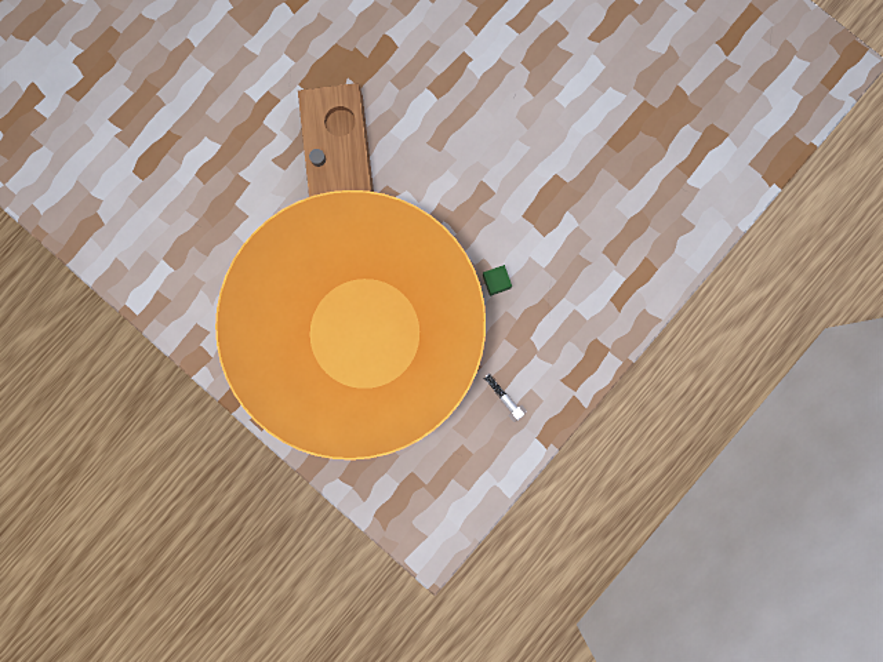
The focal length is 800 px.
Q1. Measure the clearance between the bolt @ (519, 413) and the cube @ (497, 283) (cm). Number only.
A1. 8.0

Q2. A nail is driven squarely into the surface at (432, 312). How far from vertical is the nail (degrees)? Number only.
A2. 59

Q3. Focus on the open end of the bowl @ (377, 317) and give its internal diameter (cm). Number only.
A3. 24.0

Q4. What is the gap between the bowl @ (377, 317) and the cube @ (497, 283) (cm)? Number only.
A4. 5.6

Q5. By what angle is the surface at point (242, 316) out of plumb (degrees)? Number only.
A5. 27

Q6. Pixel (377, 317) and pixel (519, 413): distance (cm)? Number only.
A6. 17.7

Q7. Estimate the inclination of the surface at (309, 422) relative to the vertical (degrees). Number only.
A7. 28

